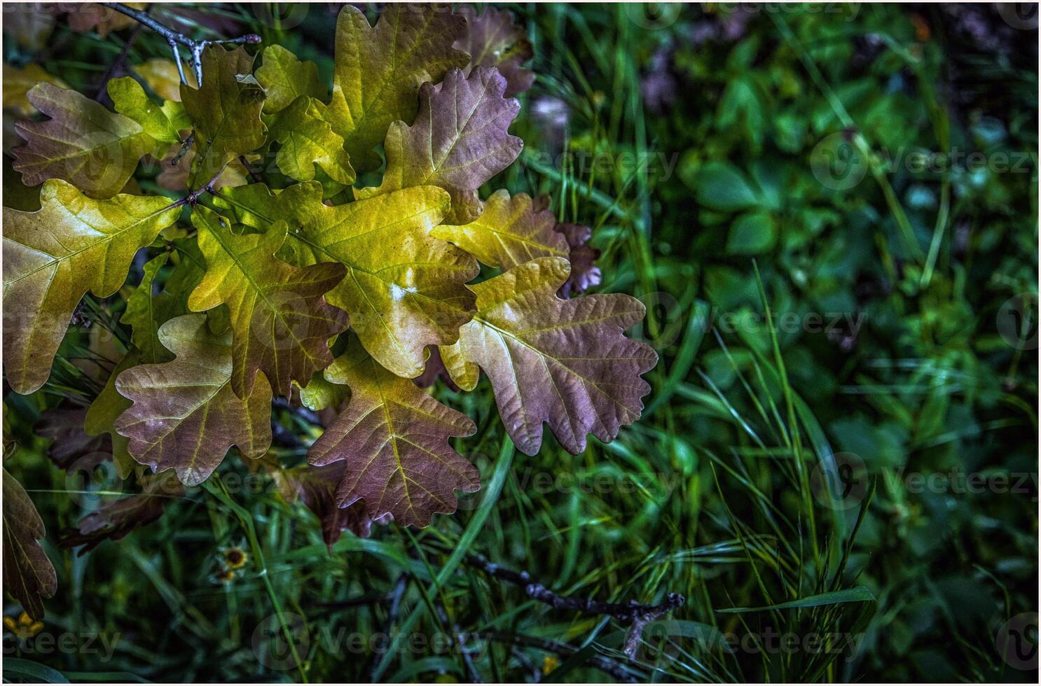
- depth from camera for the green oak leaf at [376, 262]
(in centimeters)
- Around 31.6 centimeters.
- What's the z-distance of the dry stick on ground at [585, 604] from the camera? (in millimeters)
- The depth is 422 millimeters.
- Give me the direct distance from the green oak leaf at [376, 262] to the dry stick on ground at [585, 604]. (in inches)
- Somewhere around 7.9 inches.
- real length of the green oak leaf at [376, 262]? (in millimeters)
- About 95 millimeters, I think.
